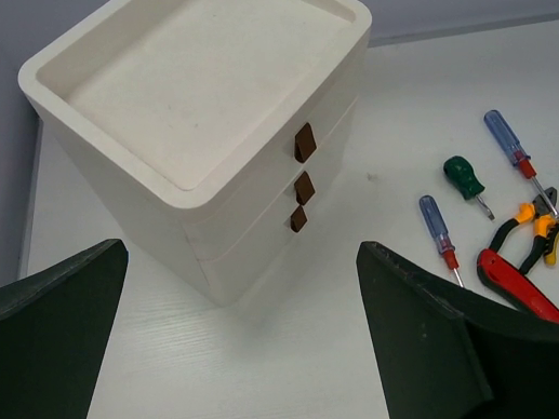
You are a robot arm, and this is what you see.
Estimate the distance from the camera to point (x=174, y=176). Reply in plain English.

The depth of point (x=174, y=176) is 31.6 centimeters.

closest to cam between point (x=477, y=215) and point (x=302, y=86)? Reply in plain English.

In this photo, of point (x=477, y=215) and point (x=302, y=86), the one closer to the camera is point (x=302, y=86).

Of point (x=79, y=142) and point (x=291, y=300), which lies nearer to the camera? Reply in plain English.

Between point (x=79, y=142) and point (x=291, y=300), the lens is nearest to point (x=79, y=142).

Say the depth of point (x=536, y=193). Reply in plain English.

Point (x=536, y=193) sits 58.1 centimeters from the camera.

